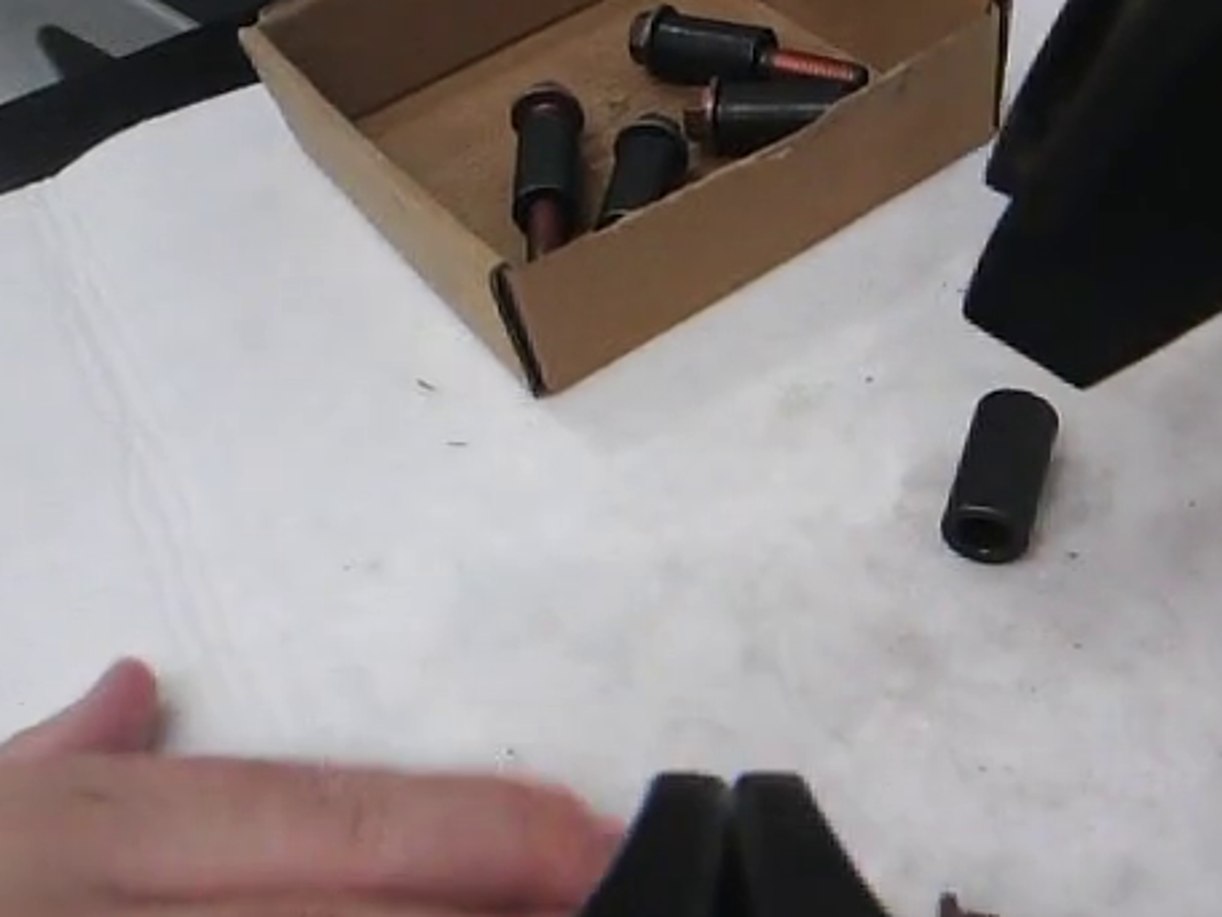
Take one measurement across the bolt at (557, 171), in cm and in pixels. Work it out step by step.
Physical size ≈ 1.8 cm
Edge pixels: (515, 171), (582, 171)
Size in the image = 582 - 515 = 67 px
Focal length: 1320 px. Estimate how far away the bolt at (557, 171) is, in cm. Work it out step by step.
Distance = focal length × physical size / size in the image = 1320 × 1.8 / 67 = 35.5 cm
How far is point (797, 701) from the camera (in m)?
0.253
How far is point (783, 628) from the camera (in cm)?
26.4
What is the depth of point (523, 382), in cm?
31.7
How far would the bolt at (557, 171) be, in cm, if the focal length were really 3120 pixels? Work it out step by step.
Distance = focal length × physical size / size in the image = 3120 × 1.8 / 67 = 83.8 cm
